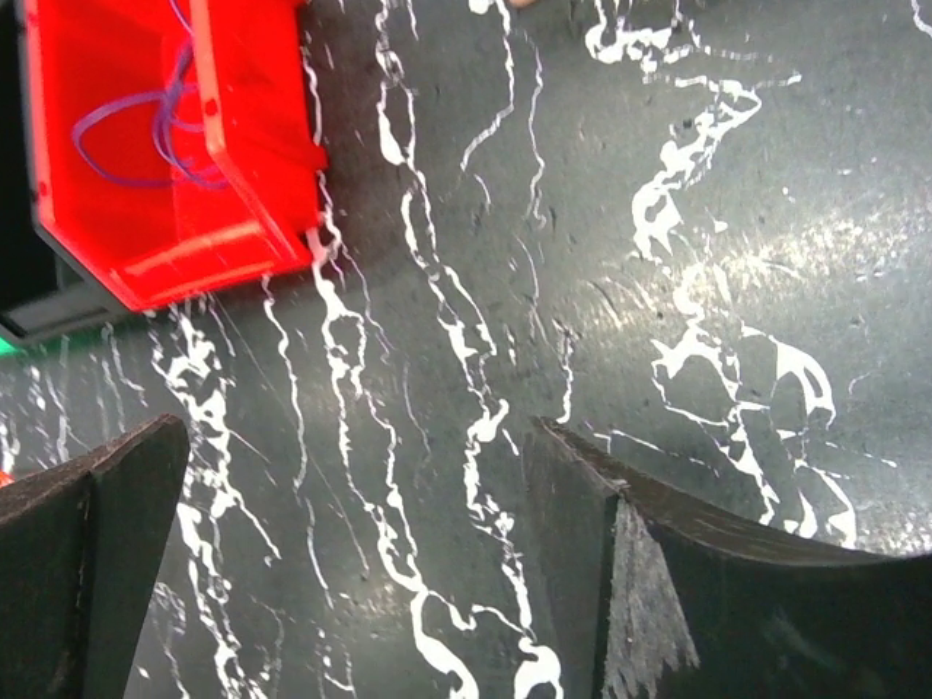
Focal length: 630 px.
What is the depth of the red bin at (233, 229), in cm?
31.1
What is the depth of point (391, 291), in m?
0.294
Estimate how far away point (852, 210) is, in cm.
20.2
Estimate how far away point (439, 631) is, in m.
0.280
